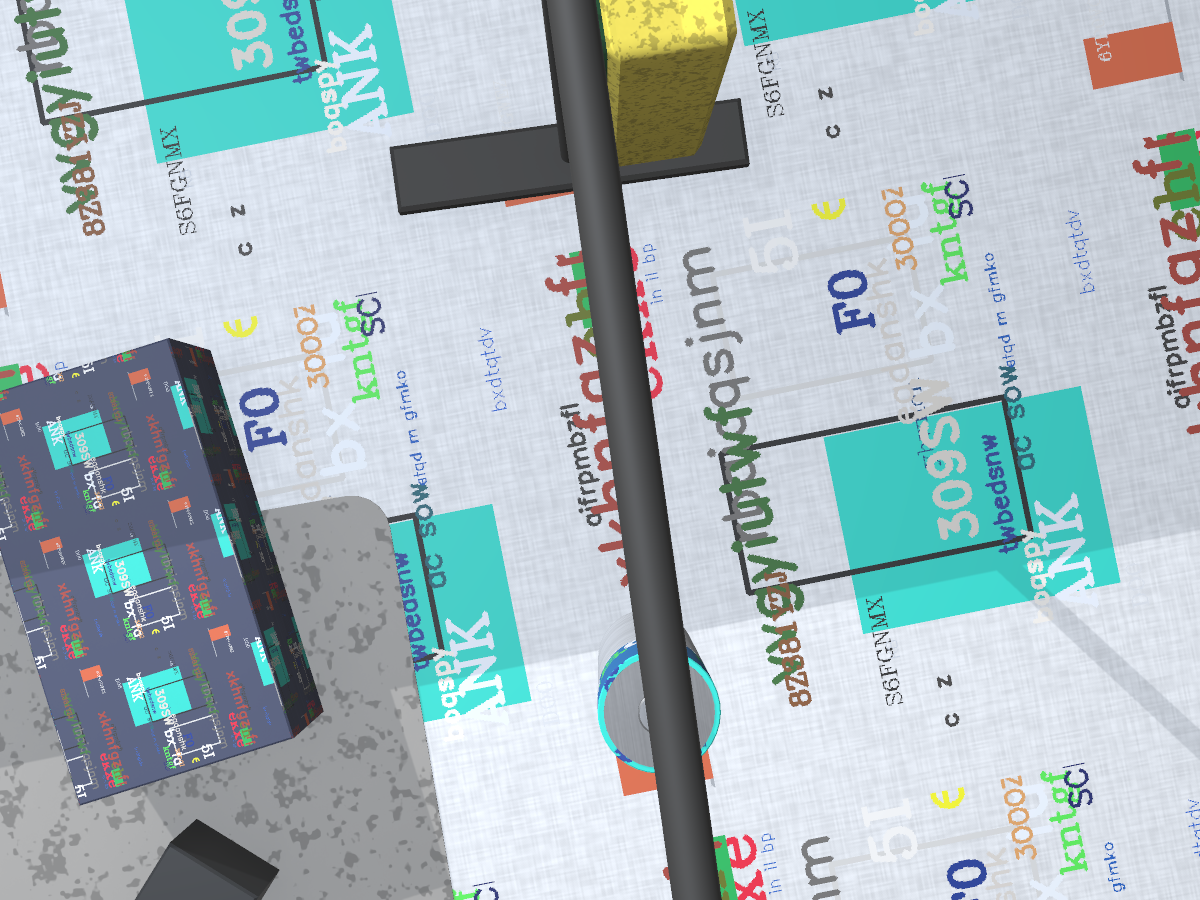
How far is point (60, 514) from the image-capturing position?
1.995 ft

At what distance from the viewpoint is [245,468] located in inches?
26.40

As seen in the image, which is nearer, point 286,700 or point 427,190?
point 286,700

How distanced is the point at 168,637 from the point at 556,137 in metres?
0.275

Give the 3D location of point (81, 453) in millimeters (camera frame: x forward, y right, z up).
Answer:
(608, -213, -1)

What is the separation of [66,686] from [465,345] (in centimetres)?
22.5

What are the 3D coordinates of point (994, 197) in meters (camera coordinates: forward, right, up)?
(0.678, 0.181, 0.116)

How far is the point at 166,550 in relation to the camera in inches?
23.93

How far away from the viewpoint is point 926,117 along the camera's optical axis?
0.678m

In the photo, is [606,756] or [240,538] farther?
[606,756]

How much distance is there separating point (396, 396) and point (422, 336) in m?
0.030

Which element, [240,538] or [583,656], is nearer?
[240,538]

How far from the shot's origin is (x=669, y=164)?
66.6 centimetres

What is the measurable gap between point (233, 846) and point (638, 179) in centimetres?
35.2

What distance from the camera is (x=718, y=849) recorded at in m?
0.675

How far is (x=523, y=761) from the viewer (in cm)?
67.5

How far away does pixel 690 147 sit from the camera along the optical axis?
0.330 meters

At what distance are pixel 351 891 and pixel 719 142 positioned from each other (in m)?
0.378

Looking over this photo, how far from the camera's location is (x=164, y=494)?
1.995 ft

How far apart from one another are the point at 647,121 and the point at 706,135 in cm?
37.8

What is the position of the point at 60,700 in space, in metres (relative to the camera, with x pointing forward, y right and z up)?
(0.607, -0.221, -0.103)
